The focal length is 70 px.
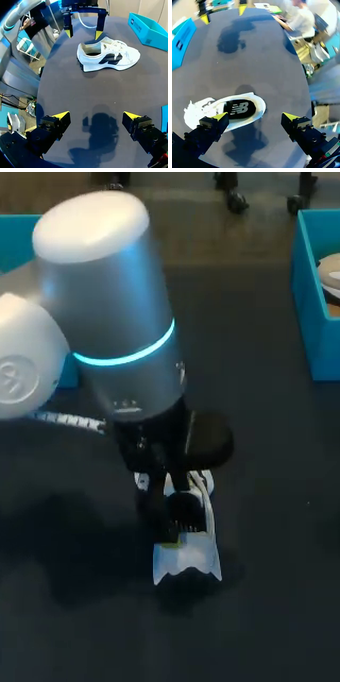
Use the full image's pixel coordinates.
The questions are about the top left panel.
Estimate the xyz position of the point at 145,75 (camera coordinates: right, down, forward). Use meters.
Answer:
(0.289, -0.043, 0.257)

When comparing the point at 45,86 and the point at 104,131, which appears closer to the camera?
the point at 104,131

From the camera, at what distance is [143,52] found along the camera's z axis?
0.301m

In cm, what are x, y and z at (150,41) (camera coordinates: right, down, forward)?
(41.7, -29.5, 26.5)

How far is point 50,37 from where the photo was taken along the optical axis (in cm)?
96.7

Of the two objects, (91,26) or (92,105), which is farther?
(91,26)

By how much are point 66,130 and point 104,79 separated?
0.272 meters

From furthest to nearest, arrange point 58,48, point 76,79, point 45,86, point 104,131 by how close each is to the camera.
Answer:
point 58,48 > point 45,86 > point 76,79 > point 104,131

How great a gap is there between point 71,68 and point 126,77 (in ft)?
0.866

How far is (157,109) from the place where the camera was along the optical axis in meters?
0.190

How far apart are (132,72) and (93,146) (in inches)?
14.49

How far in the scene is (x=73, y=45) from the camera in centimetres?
42.3

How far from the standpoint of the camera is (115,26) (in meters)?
0.438

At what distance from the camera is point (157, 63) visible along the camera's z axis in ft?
0.840

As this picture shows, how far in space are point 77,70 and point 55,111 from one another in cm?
21.5

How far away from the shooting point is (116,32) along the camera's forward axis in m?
0.406

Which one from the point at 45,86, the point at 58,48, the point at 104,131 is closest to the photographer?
the point at 104,131

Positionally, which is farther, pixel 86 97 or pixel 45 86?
pixel 45 86

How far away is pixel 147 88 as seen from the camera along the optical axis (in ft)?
0.775

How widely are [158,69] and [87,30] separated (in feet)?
1.888

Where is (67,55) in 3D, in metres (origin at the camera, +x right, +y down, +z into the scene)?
(-0.099, -0.164, 0.401)

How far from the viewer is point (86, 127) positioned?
0.251 meters

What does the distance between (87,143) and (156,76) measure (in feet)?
1.504
